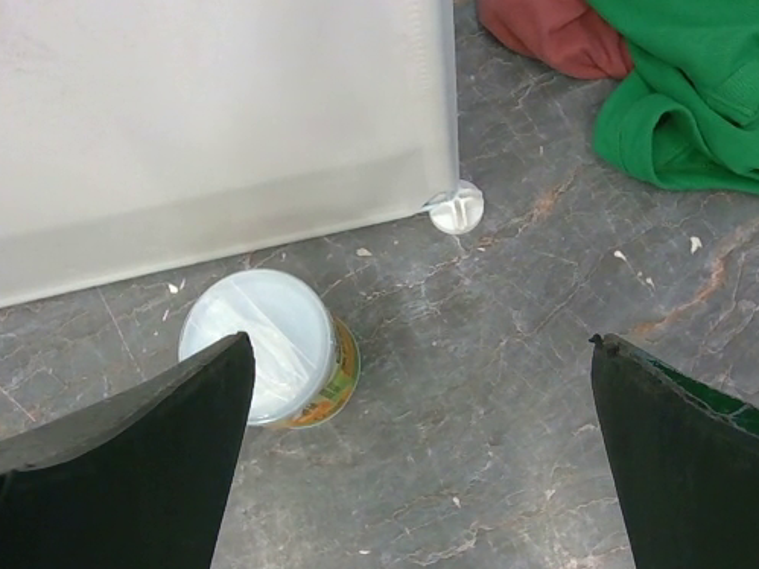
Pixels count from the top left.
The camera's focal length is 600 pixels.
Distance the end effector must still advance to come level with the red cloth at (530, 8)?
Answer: about 11.4 in
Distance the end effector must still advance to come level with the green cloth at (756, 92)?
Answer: about 8.2 in
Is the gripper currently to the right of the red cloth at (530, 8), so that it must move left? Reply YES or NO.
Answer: NO
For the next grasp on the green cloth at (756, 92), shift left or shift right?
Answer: right
